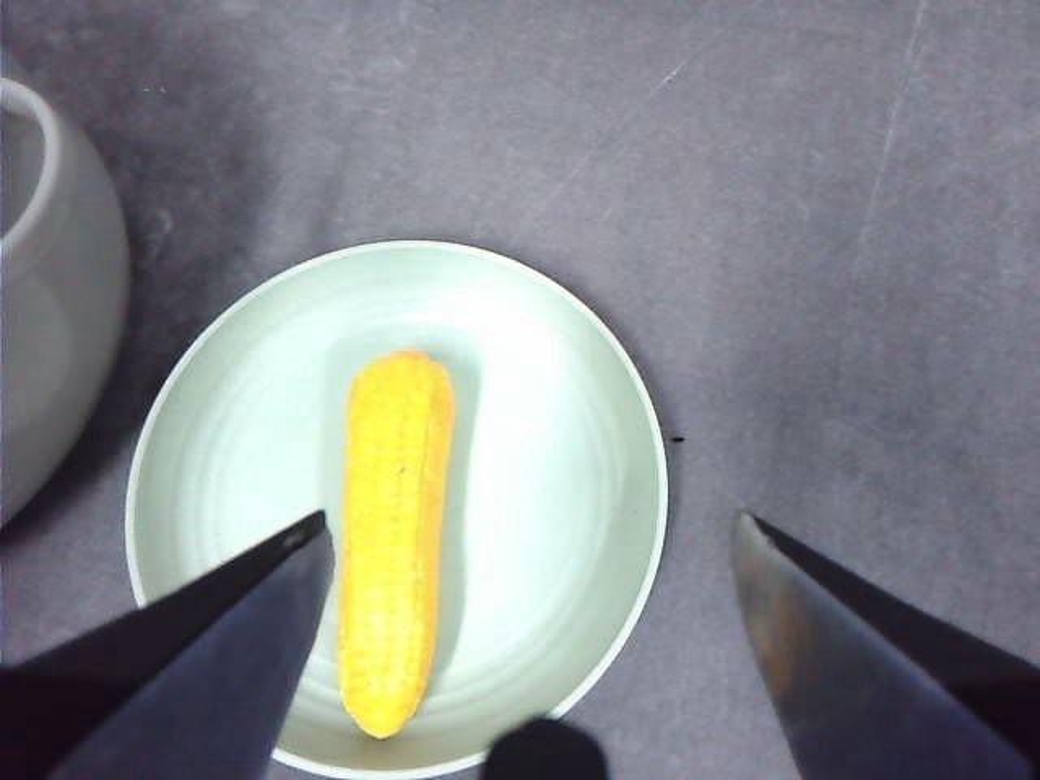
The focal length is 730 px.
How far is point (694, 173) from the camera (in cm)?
34.5
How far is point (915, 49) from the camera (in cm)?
36.7
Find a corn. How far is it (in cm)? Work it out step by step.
Position in the image: (395, 535)
Opposite edges: (384, 739), (403, 351)
Size in the image = sqrt((403 - 384)^2 + (739 - 351)^2) = 388 px
Actual size ≈ 13.7 cm
Depth = focal length * actual size / size in the image = 730 * 13.7 / 388 = 25.8 cm
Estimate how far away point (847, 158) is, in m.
0.347
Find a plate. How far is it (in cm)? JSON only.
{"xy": [567, 486], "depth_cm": 29.7}
